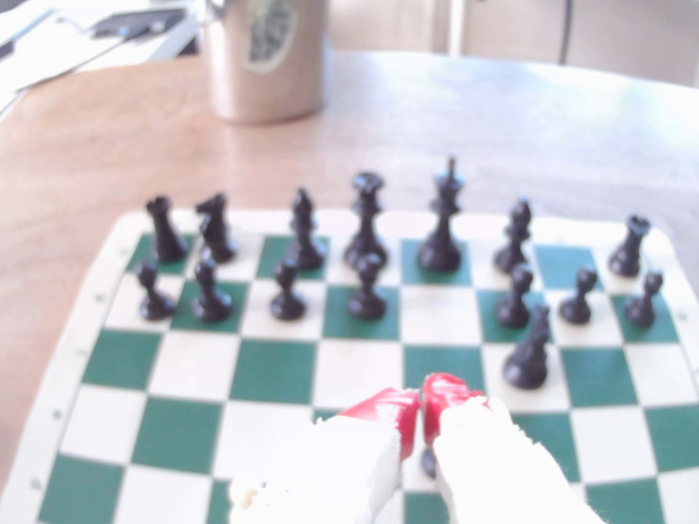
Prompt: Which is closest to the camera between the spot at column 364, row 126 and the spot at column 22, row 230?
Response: spot at column 22, row 230

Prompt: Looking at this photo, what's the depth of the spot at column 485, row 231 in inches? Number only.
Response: 13.3

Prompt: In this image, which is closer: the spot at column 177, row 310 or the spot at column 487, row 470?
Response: spot at column 487, row 470

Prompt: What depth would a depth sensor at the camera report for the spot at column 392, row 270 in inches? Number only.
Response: 12.2

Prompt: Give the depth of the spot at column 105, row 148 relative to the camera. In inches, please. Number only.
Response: 16.3

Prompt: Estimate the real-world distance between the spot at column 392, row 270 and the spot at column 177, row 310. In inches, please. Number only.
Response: 4.4

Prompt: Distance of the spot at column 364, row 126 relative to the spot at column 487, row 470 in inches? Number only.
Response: 14.4

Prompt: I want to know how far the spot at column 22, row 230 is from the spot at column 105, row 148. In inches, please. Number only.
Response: 4.1

